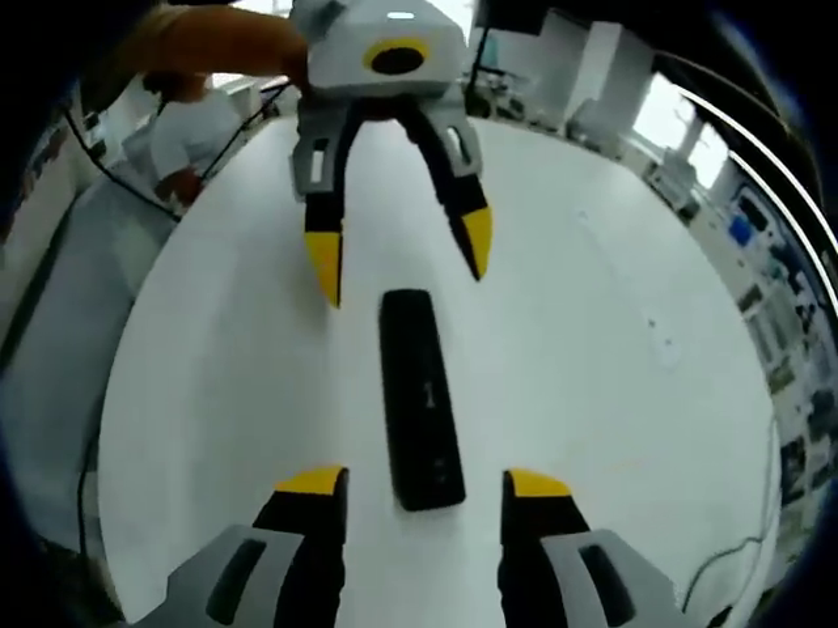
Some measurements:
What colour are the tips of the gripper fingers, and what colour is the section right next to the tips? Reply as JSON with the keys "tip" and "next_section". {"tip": "yellow", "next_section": "black"}
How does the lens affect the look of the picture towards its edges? The view is wide and curved like a fisheye, with the corners fading to black.
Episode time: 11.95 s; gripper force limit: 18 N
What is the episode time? The episode time is 11.95 s.
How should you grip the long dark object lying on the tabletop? Close your fingers gently on its two long sides, near the middle, so that it stays balanced when lifted.
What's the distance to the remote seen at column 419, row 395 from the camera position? ~16.6 cm
